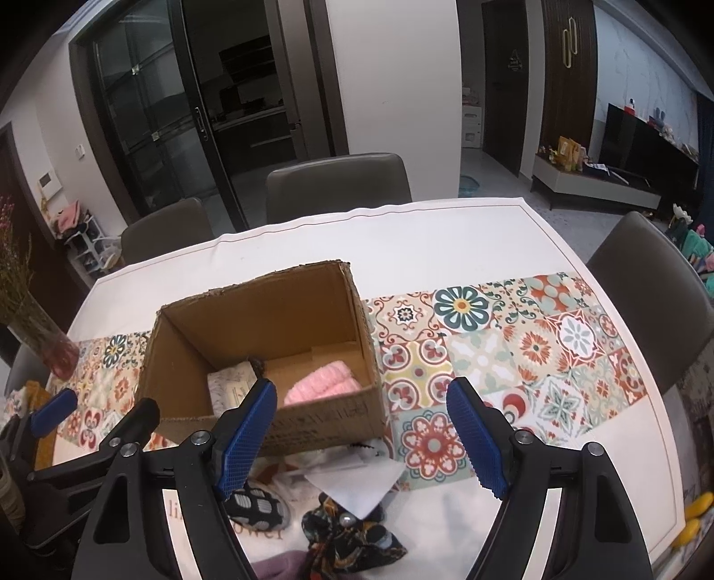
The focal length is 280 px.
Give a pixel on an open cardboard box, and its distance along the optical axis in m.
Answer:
(313, 420), 0.204 m

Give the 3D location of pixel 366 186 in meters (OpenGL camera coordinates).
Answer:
(0.013, 0.303, -0.645)

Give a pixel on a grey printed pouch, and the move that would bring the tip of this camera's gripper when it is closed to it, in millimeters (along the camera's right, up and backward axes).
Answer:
(230, 388), offset (-175, -72, -197)

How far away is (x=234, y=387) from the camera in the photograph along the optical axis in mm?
330

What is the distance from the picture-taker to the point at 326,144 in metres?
1.347

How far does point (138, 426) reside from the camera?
0.319 feet

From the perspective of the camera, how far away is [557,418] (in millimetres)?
273

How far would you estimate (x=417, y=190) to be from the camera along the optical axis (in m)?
1.437

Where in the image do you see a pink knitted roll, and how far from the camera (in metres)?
(324,388), 0.279 metres

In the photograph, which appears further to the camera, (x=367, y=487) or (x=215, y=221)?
(x=215, y=221)

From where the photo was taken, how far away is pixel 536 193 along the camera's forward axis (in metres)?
2.088

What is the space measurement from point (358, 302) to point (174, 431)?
0.212 metres

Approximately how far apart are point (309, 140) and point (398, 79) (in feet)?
2.082

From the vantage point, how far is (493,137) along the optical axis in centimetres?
260.4

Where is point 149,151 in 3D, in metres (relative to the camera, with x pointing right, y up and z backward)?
(-1.311, 0.966, -1.110)

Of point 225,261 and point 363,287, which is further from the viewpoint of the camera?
point 225,261

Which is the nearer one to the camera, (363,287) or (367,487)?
(367,487)

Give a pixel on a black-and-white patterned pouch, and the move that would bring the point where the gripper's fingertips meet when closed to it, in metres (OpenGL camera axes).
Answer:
(259,504), offset (-0.106, -0.168, -0.088)

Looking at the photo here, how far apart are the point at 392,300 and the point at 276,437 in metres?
0.282

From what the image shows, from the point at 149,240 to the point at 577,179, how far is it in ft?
9.189

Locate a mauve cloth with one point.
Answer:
(279, 565)

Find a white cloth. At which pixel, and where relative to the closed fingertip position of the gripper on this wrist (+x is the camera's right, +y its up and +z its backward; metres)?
(357, 482), offset (-0.005, -0.137, -0.105)

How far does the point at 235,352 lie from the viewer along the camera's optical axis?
35.2 centimetres
